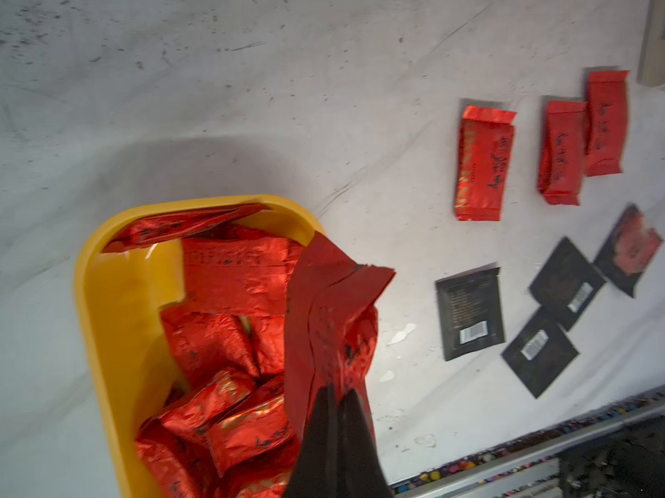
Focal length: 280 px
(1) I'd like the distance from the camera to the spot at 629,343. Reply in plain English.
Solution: The spot at 629,343 lies at roughly 14.9 in from the camera.
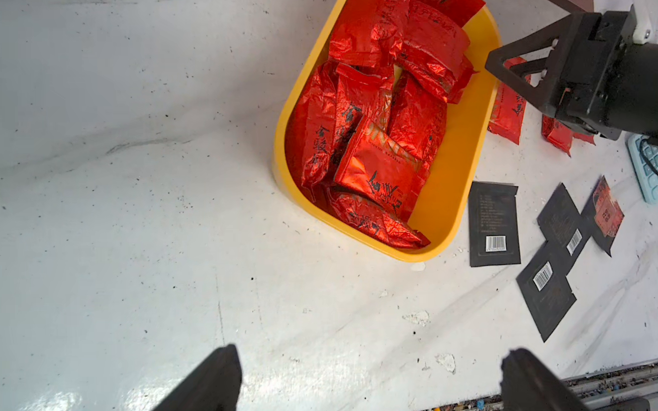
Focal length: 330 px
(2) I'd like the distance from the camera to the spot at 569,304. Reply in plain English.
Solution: The spot at 569,304 lies at roughly 16.3 in from the camera.
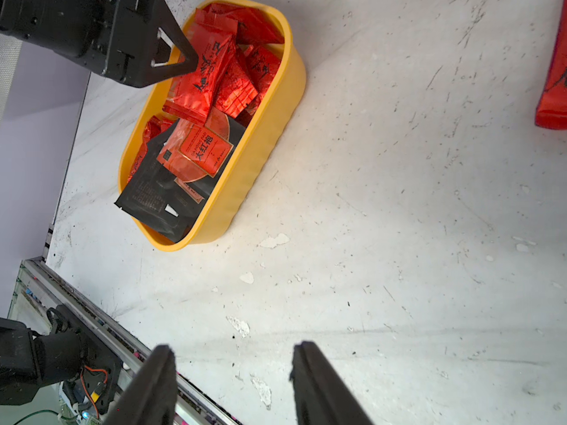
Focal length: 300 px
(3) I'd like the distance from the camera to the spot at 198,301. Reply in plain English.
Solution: The spot at 198,301 lies at roughly 13.4 in from the camera.
